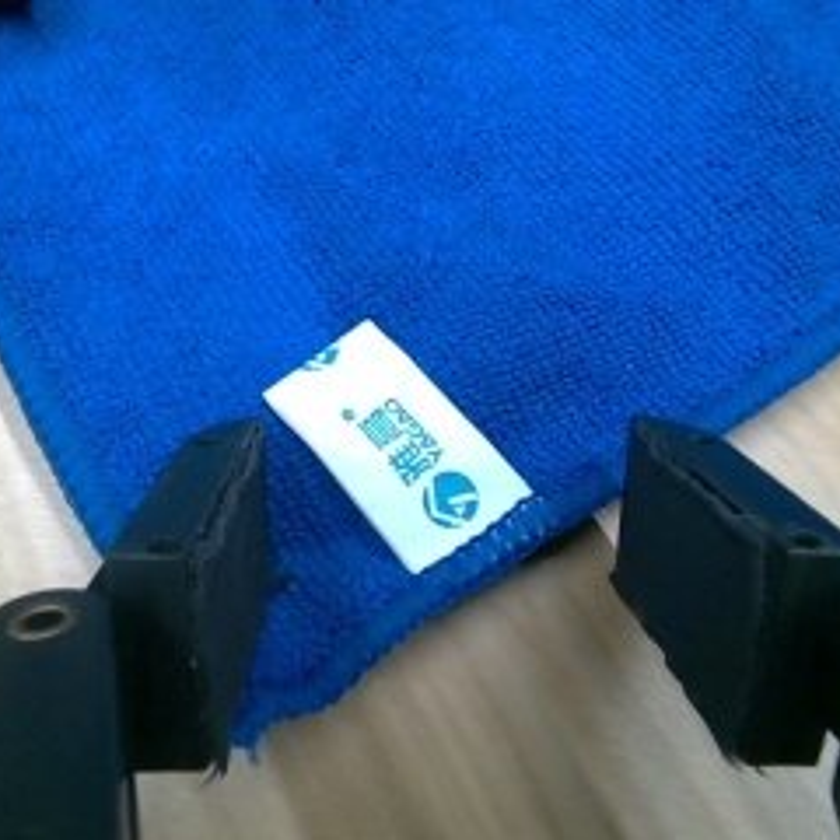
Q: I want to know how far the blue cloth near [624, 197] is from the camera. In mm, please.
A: approximately 117 mm
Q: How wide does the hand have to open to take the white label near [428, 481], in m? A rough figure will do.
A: approximately 0.02 m
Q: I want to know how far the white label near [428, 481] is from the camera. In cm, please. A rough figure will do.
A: approximately 10 cm
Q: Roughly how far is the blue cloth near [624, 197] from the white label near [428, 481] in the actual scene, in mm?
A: approximately 57 mm
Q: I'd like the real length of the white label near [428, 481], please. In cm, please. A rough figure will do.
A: approximately 3 cm
